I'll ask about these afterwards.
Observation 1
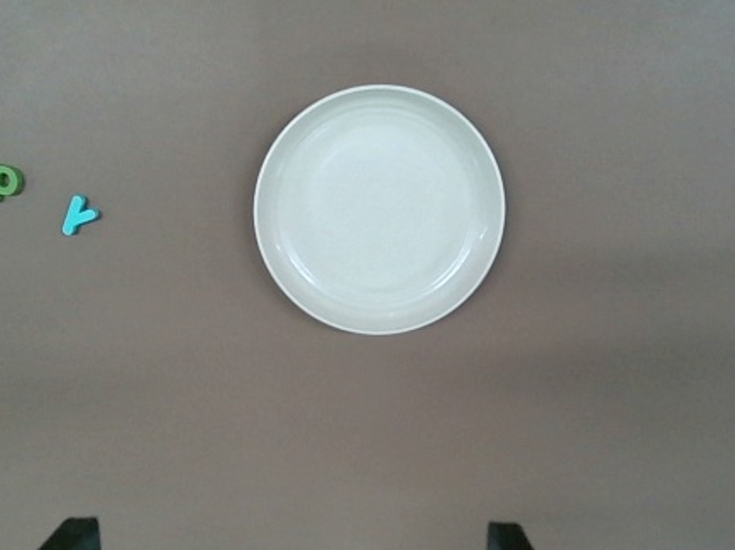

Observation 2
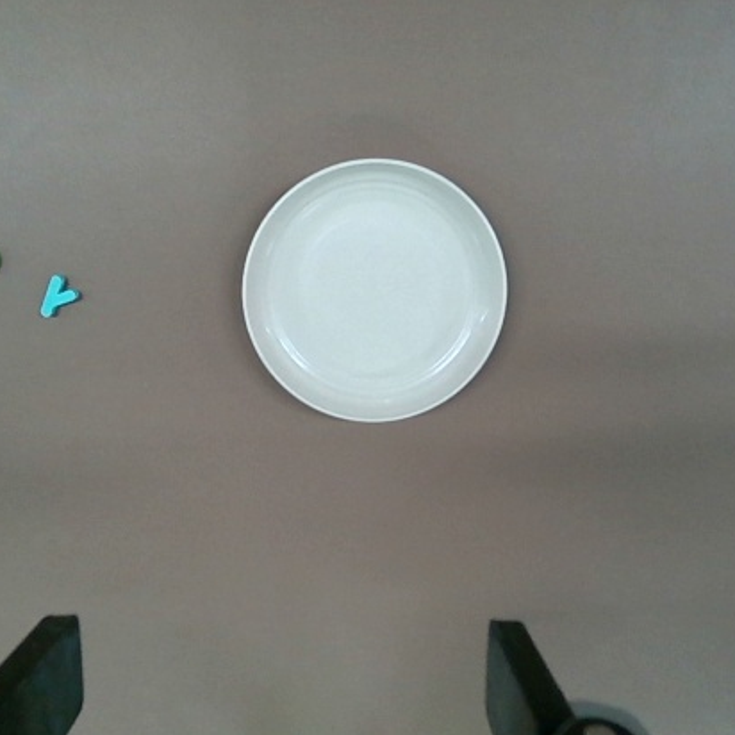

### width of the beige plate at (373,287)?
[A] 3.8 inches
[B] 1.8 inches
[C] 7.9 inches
[C] 7.9 inches

